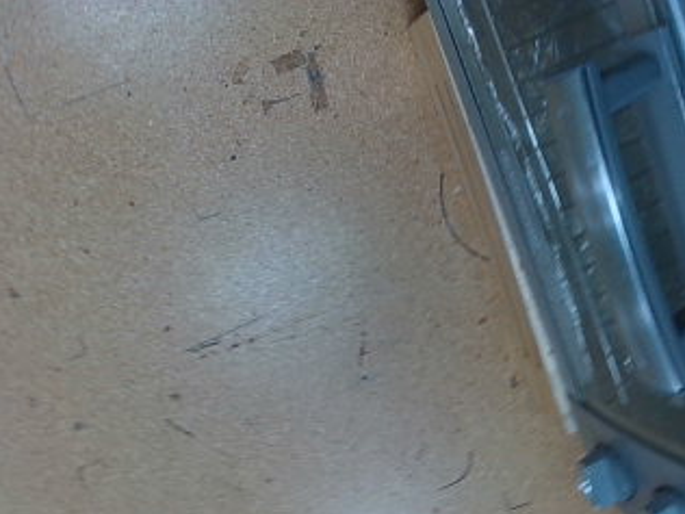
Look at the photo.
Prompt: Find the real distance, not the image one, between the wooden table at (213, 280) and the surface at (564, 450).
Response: 0.316 m

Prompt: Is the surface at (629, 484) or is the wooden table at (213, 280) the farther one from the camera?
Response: the wooden table at (213, 280)

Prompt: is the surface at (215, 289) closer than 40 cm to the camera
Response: no

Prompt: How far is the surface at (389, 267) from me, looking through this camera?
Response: 0.502 m

